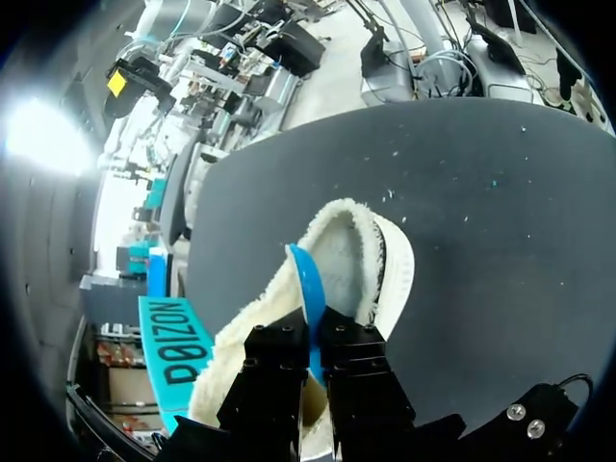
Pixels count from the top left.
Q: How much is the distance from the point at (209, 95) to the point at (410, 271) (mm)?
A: 4186
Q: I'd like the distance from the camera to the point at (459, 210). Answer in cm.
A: 11.8
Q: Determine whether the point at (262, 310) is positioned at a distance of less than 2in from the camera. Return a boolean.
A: False
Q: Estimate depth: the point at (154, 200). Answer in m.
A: 2.089
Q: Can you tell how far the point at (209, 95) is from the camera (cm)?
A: 270.7
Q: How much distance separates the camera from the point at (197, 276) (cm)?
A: 44.0
